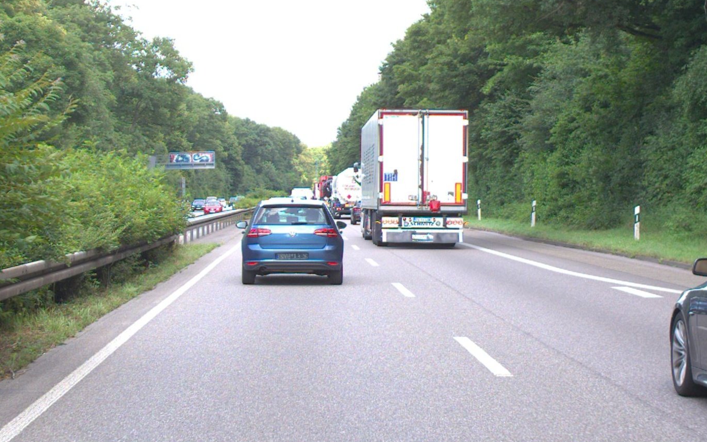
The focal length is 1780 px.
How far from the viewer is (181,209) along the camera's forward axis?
33997 millimetres

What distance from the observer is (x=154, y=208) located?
30697 mm

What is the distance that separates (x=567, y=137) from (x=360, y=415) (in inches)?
2442

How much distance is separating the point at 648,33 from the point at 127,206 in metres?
44.5

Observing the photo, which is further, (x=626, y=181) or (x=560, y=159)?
(x=560, y=159)

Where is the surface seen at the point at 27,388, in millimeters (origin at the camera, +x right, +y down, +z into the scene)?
(-2579, 1315, 14019)

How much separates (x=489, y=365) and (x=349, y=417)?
12.5 feet

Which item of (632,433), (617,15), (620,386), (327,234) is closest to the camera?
(632,433)

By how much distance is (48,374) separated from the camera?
1495 centimetres

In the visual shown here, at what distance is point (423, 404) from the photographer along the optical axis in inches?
511

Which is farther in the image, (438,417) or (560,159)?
(560,159)

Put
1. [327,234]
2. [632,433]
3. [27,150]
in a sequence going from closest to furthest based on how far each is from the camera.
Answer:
[632,433] → [27,150] → [327,234]

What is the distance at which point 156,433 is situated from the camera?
11.3m

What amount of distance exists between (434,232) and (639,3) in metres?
11.9

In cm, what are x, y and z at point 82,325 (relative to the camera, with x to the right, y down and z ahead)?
(-299, 114, 1954)

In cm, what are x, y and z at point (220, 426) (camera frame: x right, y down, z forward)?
(-88, 135, 1176)

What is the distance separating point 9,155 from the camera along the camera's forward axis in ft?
49.0

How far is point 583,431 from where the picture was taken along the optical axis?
1149 cm

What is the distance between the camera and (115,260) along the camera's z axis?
2608 cm

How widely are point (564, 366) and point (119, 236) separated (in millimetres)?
10834

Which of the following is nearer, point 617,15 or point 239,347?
point 239,347

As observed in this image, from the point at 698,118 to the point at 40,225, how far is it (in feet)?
133

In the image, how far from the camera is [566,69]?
249ft
